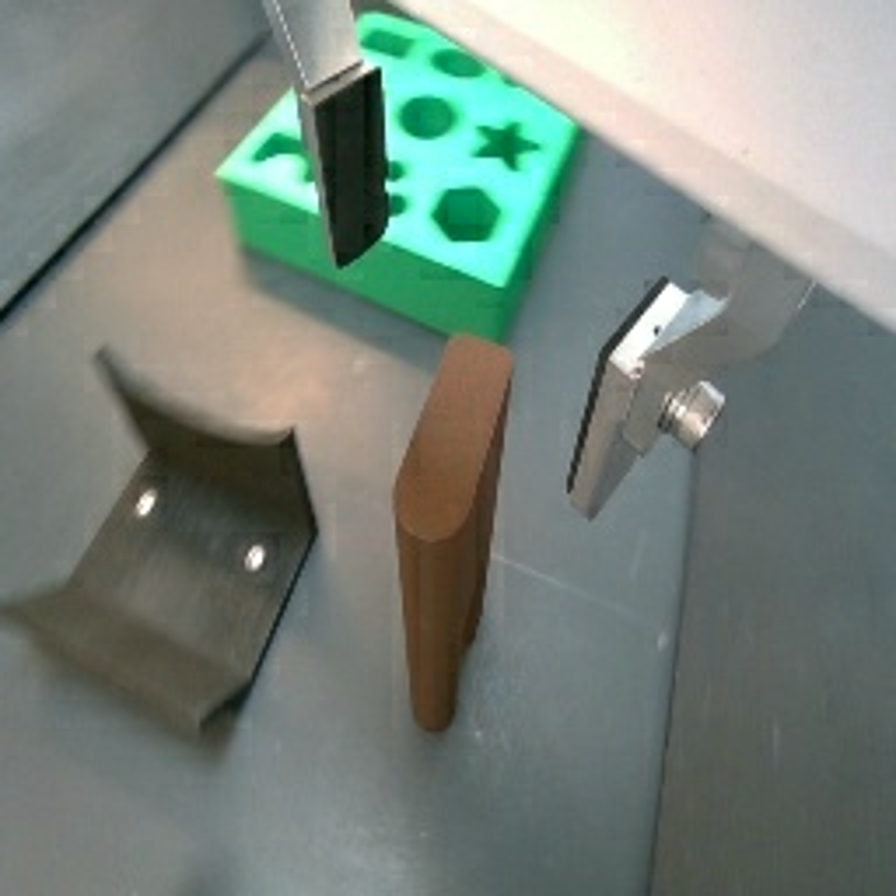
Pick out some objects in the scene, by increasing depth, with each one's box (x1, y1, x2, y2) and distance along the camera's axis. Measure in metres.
1. brown wooden block: [392, 336, 511, 732]; 0.164 m
2. dark metal bracket: [7, 350, 315, 732]; 0.300 m
3. green shape sorter block: [217, 14, 578, 340]; 0.414 m

